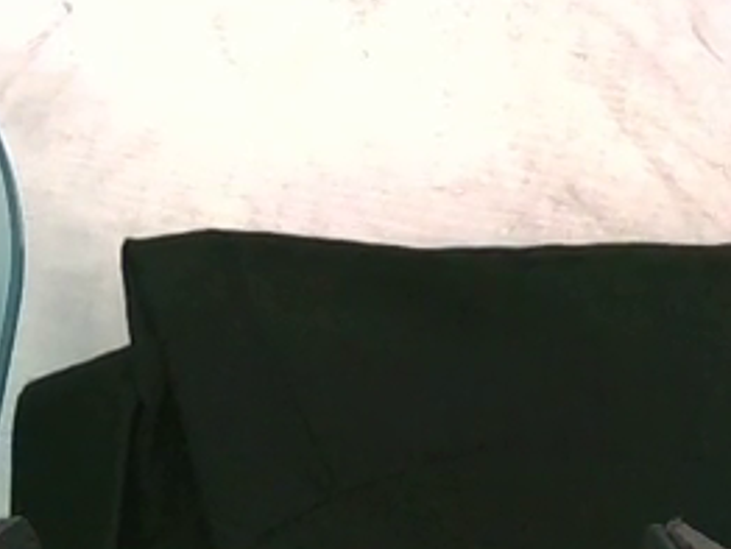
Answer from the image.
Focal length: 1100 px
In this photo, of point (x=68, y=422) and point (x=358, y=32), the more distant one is point (x=358, y=32).
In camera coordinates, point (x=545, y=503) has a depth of 291 millimetres.
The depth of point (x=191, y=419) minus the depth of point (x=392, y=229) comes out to -50 millimetres.
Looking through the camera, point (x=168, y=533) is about 283 millimetres away.
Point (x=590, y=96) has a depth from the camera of 347 millimetres.
